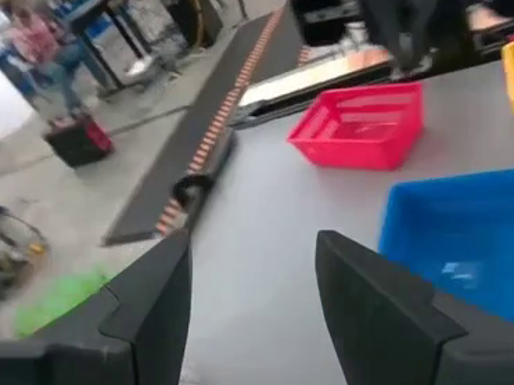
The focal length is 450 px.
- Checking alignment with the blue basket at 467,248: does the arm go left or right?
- Easy: right.
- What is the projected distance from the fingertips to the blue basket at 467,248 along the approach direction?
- 10.1 inches along the approach axis.
